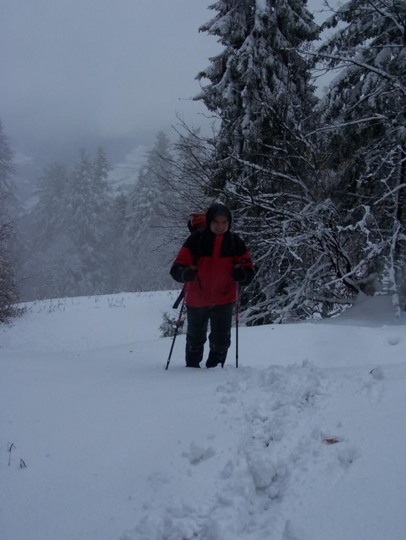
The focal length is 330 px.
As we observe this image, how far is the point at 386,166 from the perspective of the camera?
6.66 metres

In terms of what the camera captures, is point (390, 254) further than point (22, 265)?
No

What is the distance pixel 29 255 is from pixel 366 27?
3734 cm

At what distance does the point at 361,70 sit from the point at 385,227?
321 cm

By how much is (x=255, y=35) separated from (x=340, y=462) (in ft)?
35.1

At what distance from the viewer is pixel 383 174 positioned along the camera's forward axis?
678 centimetres

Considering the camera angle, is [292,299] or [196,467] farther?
[292,299]

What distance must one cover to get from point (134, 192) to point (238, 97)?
1121 inches

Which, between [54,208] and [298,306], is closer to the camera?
[298,306]

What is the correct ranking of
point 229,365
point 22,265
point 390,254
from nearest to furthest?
1. point 229,365
2. point 390,254
3. point 22,265

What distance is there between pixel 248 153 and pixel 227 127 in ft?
3.85

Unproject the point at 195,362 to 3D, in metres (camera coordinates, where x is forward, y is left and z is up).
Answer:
(4.09, 0.09, -1.13)

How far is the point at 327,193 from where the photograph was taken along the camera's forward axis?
7598 mm

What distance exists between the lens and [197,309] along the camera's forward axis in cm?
395

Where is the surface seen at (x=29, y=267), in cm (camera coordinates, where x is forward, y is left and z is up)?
(3675, 1910, 32)

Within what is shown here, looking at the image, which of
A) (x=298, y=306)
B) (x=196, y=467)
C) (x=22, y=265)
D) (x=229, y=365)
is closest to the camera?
(x=196, y=467)

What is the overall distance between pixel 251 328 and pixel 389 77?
5.09m

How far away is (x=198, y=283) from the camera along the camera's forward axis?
3.84 meters

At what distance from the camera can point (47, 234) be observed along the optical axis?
4084cm

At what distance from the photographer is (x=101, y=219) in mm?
37219

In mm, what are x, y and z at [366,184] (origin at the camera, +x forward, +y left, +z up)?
(7250, -3540, 1866)

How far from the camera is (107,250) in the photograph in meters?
39.0

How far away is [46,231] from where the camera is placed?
40.6m
